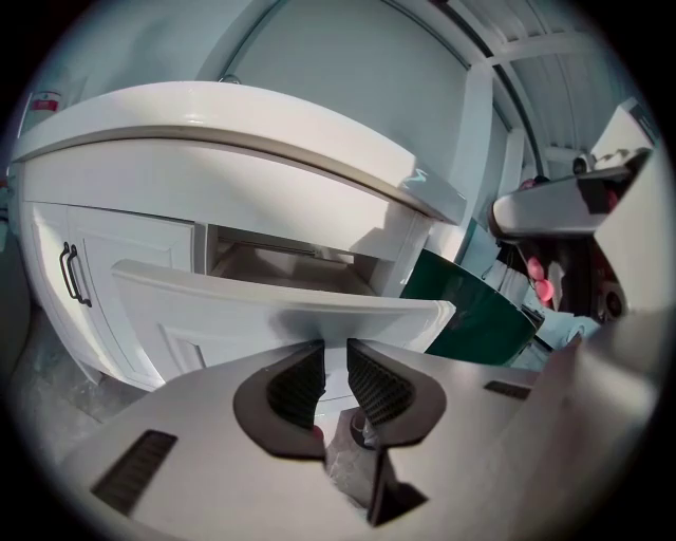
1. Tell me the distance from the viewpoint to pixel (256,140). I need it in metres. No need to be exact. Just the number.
0.11
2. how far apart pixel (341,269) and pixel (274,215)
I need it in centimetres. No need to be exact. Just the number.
21
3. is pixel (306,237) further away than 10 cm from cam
yes
